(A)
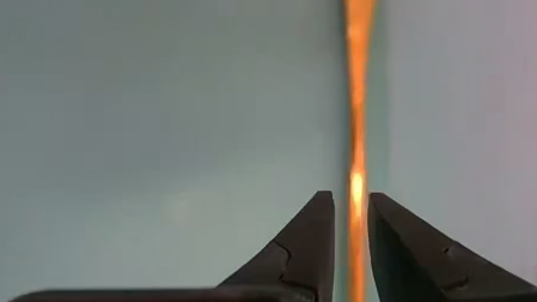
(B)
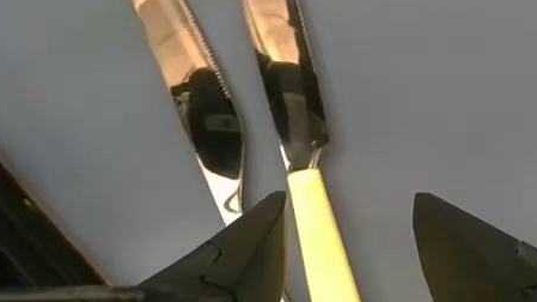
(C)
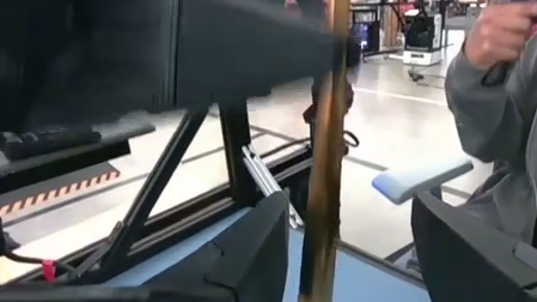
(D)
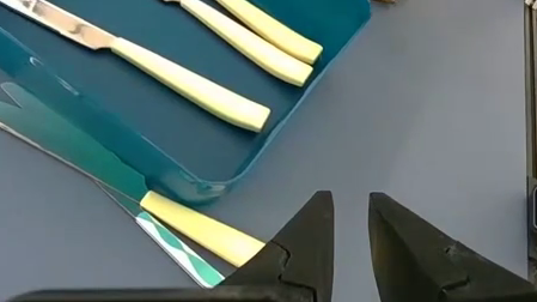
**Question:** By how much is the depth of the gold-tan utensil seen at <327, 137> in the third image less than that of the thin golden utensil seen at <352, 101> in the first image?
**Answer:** 58 mm

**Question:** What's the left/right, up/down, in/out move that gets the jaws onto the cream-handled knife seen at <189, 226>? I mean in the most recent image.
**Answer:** left by 82 mm, down by 65 mm, forward by 92 mm

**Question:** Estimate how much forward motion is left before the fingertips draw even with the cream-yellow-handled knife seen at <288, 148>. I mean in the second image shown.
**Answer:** about 10 mm

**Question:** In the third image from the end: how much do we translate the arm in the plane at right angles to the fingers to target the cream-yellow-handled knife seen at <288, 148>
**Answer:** left by 18 mm, up by 14 mm

